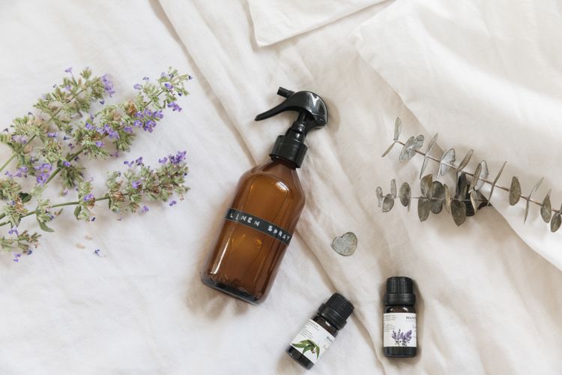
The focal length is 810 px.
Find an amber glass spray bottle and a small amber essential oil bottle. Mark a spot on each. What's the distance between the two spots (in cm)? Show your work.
Amber glass spray bottle: at (264, 208), depth ≈ 67.1 cm
Small amber essential oil bottle: at (399, 318), depth ≈ 68.2 cm
Offset across the image ≈ 14.7 cm
Depth offset = 68.2 − 67.1 = 1.1 cm
Distance = √(offset across the image² + depth offset²) = √(14.7² + 1.1²) = 14.7 cm
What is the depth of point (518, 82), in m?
0.655
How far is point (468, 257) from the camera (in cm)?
67.6
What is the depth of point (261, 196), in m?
0.673
